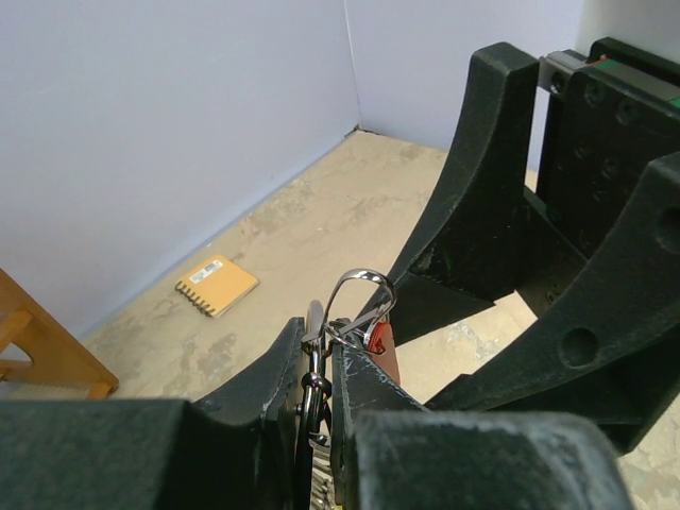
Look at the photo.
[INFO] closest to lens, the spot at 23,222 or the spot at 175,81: spot at 23,222
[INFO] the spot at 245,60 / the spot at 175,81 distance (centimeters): 12.7
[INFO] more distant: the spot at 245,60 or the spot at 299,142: spot at 299,142
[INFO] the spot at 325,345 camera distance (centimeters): 11.6
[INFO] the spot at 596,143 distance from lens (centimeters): 10.4
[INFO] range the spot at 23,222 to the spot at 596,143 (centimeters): 61.3
